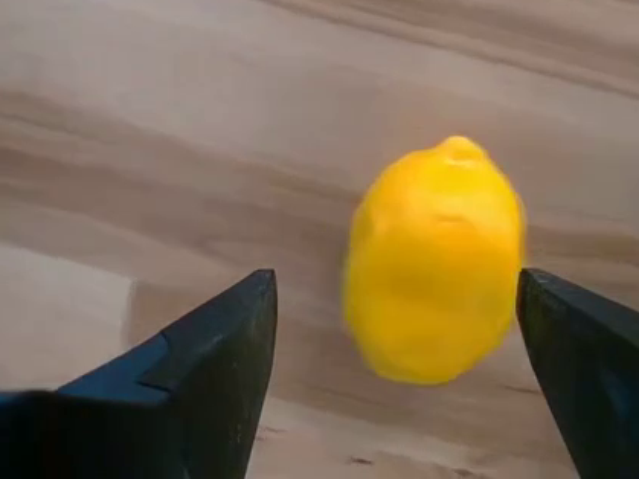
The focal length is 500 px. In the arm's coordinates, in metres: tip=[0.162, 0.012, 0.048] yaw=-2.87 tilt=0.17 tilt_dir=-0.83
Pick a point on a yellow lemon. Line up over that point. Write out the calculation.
Yellow lemon: pixel (433, 264)
Where the gripper would land: (406, 269)
Offset right in the image ~ 0.007 m
Offset up in the image ~ 0.002 m
Image right, in the arm's axes = (cos(yaw), sin(yaw)) = (cos(-2.87), sin(-2.87)) = (-0.963, -0.268)
Image up, in the arm's axes = (-sin(yaw), cos(yaw)) = (0.268, -0.963)
Move = offset right * image right + offset up * image up = 0.007 * (-0.963, -0.268) + 0.002 * (0.268, -0.963) = (-0.006, -0.004) m
Target = tip + move = (0.162, 0.012) + (-0.006, -0.004) = (0.156, 0.008) m
Length of the move = sqrt((-0.006)**2 + (-0.004)**2) = 0.007 m
Lined up already (within 0.02 m)? 0.007 < 0.02, so yes
